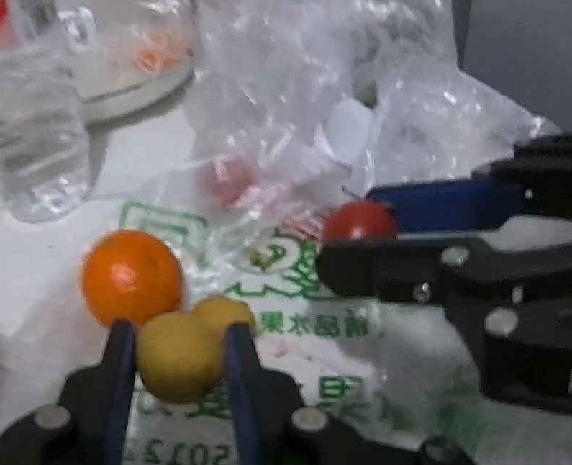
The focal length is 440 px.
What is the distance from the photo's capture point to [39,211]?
8.96 inches

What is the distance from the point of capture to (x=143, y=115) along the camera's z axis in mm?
325

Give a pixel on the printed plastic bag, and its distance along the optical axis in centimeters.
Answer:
(344,392), 17.0 centimeters

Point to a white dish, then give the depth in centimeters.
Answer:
(137, 93), 29.2 centimeters

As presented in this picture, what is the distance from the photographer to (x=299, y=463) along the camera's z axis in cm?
7.3

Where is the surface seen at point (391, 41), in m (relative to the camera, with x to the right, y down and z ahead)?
(0.058, -0.094, 0.204)

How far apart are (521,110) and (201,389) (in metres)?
0.228

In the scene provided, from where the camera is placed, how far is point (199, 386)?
11.3cm

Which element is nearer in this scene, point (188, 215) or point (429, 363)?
point (429, 363)

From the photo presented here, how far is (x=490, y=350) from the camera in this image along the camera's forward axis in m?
0.076

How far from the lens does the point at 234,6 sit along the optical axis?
0.195 m

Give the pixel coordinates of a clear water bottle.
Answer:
(8,64)

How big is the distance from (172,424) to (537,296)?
13.4 cm

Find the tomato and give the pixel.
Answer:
[360, 222]

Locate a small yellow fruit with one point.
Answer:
(180, 357)

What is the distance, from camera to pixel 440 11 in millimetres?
198

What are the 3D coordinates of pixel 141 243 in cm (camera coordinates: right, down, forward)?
(-5.7, 0.4, 16.8)

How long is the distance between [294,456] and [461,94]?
201mm

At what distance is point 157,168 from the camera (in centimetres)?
27.5

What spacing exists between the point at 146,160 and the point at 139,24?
0.355 ft

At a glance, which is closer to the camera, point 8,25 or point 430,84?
point 8,25

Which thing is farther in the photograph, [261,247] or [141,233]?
[261,247]
